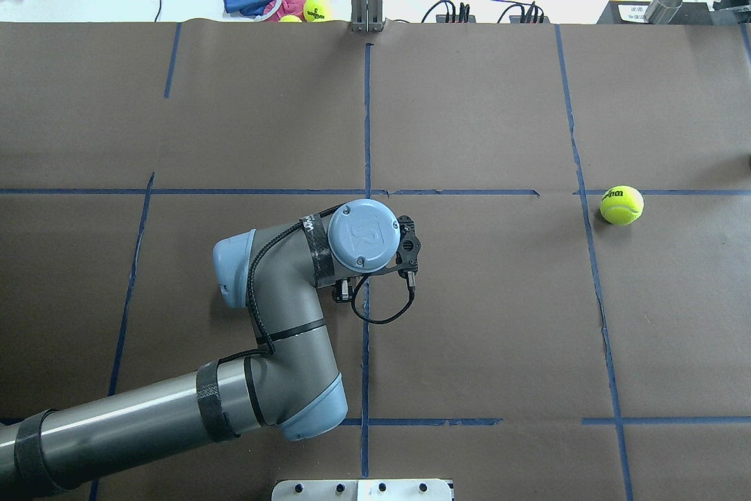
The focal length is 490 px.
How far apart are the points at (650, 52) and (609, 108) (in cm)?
18.2
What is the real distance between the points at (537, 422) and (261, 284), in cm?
50.6
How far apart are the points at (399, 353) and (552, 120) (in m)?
0.550
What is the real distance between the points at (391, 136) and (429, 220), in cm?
19.0
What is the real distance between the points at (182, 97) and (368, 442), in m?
0.738
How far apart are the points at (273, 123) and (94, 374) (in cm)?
53.6
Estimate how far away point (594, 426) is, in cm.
75.7
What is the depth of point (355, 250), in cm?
49.6
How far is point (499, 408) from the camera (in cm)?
76.5
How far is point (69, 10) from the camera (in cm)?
118.1
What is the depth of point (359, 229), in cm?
49.9
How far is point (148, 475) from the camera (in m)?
0.726
